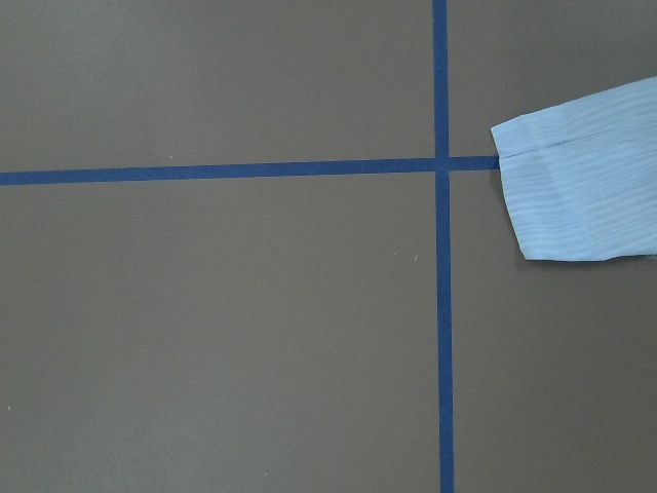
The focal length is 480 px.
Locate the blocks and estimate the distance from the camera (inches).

I'd need a view that shows the blocks, and this one doesn't.

